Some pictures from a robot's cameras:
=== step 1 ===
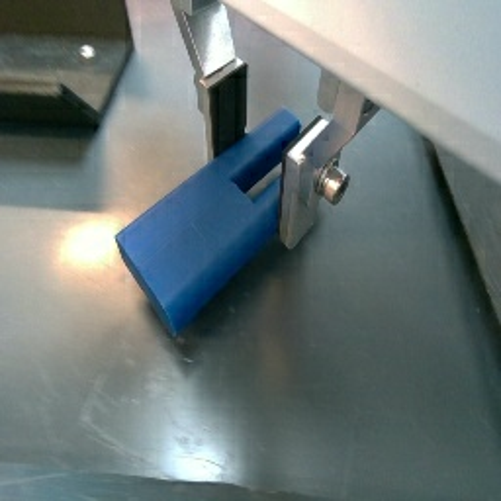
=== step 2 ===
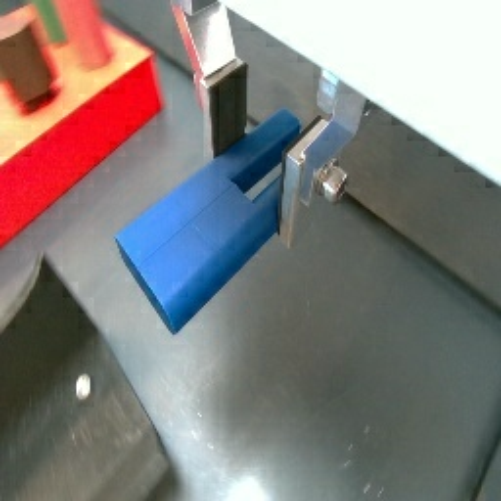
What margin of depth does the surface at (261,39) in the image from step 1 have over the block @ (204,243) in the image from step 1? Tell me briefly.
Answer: Something like 0.123 m.
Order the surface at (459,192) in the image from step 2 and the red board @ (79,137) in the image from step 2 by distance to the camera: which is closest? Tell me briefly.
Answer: The surface at (459,192) in the image from step 2 is nearer.
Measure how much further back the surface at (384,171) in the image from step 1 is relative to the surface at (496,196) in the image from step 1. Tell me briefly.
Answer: My estimate is 0.037 m.
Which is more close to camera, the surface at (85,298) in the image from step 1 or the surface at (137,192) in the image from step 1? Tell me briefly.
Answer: Pretty sure it's the surface at (85,298) in the image from step 1.
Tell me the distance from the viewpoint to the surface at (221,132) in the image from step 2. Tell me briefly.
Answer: I'd say 0.140 m.
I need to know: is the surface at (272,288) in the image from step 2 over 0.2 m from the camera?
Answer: Yep.
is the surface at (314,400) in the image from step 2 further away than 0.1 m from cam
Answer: Yep.
